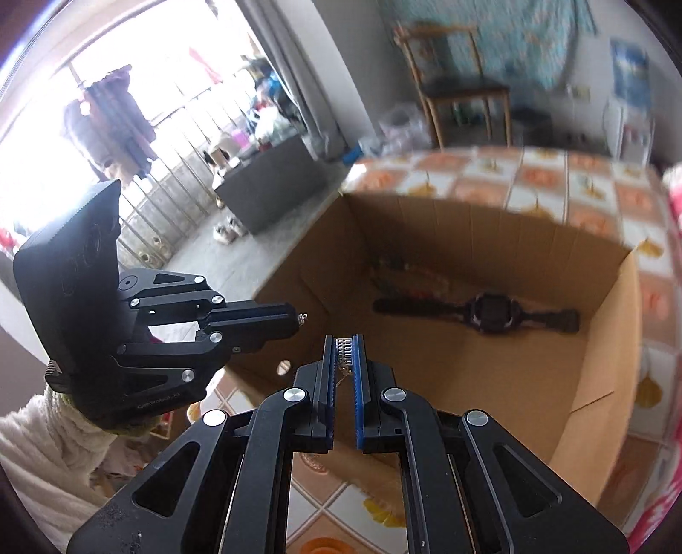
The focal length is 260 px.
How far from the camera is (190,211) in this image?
203.9 cm

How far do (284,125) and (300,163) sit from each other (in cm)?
26.4

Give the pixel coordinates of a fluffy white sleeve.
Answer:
[47, 452]

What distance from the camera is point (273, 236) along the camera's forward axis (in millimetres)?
1485

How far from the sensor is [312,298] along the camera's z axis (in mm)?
282

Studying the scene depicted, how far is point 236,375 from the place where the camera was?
197 mm

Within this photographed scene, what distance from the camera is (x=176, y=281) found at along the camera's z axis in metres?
0.145

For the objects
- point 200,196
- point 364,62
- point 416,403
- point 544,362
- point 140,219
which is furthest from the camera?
point 200,196

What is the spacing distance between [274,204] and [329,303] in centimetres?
129.9

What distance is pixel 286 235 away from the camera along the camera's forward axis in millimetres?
1433

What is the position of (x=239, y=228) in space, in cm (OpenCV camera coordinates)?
(-71.8, -33.8, 159.5)

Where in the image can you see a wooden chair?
[460, 81]

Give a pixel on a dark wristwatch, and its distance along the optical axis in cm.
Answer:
(490,315), 22.7 cm

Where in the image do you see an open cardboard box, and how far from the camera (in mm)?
[490,371], 207 mm

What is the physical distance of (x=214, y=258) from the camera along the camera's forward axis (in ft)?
5.401

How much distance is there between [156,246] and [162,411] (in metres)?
2.472

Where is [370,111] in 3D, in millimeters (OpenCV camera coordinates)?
(132, -1011, 1339)

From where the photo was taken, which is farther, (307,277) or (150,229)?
(150,229)

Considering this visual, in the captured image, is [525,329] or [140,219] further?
[140,219]

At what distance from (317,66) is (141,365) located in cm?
174.4

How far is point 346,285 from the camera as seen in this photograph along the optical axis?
31.9 centimetres
